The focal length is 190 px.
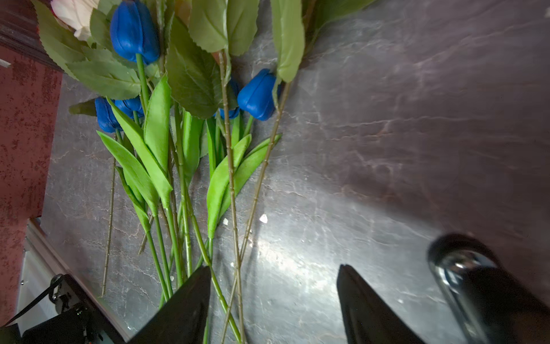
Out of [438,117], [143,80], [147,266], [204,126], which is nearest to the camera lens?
[438,117]

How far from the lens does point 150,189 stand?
0.772ft

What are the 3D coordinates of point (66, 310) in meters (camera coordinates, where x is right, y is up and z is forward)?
(-0.361, -0.235, 0.340)

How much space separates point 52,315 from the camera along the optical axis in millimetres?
385

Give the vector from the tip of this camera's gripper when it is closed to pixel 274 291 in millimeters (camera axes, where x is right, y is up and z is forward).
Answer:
(2, -64, 96)

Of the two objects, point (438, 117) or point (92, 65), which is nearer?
point (438, 117)

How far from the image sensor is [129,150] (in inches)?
9.68

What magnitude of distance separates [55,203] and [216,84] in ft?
1.561

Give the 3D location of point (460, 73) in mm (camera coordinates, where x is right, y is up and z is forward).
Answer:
(132, 62, 135)

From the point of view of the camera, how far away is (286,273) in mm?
186

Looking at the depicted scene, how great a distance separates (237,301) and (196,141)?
0.167 meters

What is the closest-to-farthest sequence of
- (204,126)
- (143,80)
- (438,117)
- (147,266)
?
1. (438,117)
2. (143,80)
3. (204,126)
4. (147,266)

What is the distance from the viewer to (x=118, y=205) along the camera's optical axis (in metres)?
0.305

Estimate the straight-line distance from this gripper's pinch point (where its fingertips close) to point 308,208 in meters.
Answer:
0.091

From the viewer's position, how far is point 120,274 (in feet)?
0.982

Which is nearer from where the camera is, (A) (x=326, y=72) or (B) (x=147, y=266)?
(A) (x=326, y=72)

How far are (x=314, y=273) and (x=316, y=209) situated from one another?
5.5 centimetres

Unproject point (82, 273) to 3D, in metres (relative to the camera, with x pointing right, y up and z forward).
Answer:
(-0.341, -0.178, 0.348)

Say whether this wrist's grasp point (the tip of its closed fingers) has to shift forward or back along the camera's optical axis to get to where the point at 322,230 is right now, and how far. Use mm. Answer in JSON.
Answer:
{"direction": "forward", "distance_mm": 78}

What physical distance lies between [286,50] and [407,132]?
0.354ft

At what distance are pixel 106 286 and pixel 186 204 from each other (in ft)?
0.841

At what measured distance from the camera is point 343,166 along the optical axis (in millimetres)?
166

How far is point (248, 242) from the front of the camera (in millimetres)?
205

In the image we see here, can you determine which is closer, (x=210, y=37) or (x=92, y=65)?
(x=210, y=37)

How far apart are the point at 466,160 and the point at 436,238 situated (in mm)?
54

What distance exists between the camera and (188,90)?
0.158 meters

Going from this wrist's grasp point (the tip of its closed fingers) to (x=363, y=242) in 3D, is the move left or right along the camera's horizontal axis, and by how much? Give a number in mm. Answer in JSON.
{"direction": "right", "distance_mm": 76}
